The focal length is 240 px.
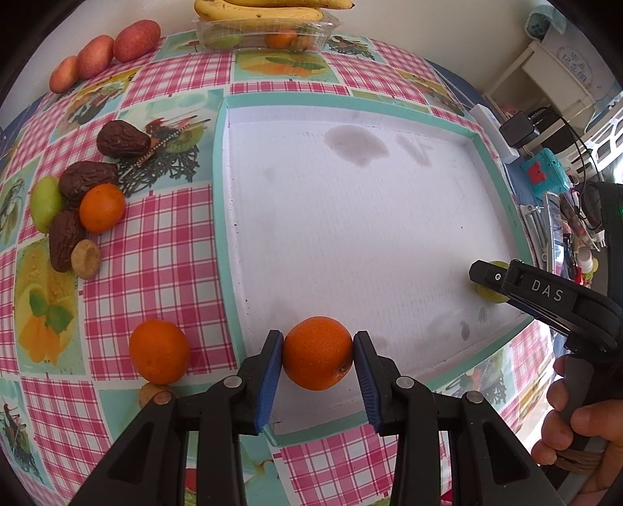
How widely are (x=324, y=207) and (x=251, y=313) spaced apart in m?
0.085

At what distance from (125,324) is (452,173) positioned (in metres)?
0.314

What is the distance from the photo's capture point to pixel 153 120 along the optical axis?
5.66 inches

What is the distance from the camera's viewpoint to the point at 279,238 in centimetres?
14.7

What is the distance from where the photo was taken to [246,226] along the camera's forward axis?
144mm

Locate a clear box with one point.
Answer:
(264, 35)

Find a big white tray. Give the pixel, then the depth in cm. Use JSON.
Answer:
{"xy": [350, 217], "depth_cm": 16.3}

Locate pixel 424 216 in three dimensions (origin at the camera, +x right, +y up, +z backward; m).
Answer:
(0.091, 0.048, -0.181)

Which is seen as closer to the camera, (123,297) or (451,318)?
(123,297)

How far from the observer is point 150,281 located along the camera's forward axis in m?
0.123

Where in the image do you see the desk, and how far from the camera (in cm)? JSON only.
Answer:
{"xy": [163, 233], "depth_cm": 13.2}

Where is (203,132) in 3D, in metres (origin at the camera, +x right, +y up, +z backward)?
(-0.091, 0.116, -0.154)

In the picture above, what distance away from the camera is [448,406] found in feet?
0.211

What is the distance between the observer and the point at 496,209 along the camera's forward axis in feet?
0.706

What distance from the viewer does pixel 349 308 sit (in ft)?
0.486

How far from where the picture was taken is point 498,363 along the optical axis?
17.3cm

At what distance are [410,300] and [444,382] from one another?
0.063 meters

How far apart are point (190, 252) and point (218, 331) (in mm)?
51

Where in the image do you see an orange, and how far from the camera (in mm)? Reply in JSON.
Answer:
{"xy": [317, 352], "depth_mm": 105}

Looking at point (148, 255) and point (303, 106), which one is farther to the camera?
point (303, 106)
